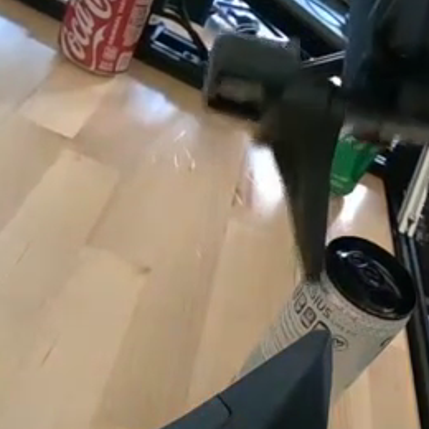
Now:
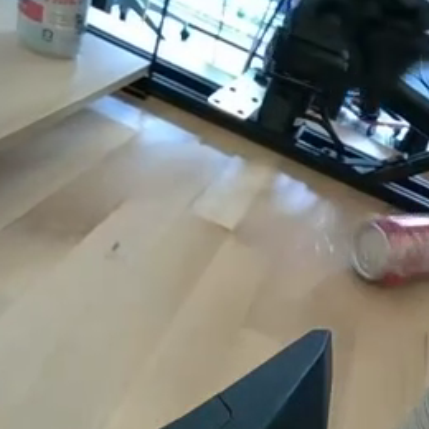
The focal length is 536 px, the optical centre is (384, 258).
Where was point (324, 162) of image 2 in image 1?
[183, 67]
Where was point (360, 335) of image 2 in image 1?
[223, 255]
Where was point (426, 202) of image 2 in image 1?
hidden
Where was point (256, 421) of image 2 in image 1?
on the gripper
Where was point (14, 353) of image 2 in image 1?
out of view
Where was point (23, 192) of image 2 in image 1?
out of view
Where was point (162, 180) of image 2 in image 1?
out of view
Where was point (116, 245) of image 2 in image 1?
out of view
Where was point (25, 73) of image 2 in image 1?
out of view
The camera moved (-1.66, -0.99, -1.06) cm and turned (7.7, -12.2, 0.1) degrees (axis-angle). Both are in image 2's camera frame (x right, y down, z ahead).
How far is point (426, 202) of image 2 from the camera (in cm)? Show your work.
Match in image 1: hidden, so can't triangulate
Depth ≈ 71.2 cm
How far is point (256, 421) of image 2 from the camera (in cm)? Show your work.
Match in image 1: it moves with the camera, so can't triangulate
Depth ≈ 6.7 cm
